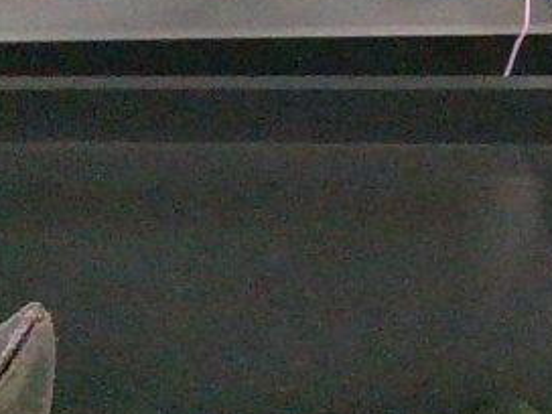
The surface at x=481, y=159 and the surface at x=289, y=343: which of them is farther from the lens?
Answer: the surface at x=481, y=159
depth check: the surface at x=544, y=86 beyond the surface at x=423, y=305?
Answer: yes
Along the camera's optical axis, how much farther is the surface at x=441, y=187 than the surface at x=281, y=354?
Answer: 15.9 cm
At what distance from the camera does the surface at x=437, y=327 appear?
Answer: 64.7 cm
how far between the surface at x=544, y=86 and the surface at x=289, y=343
Answer: 38.8 cm
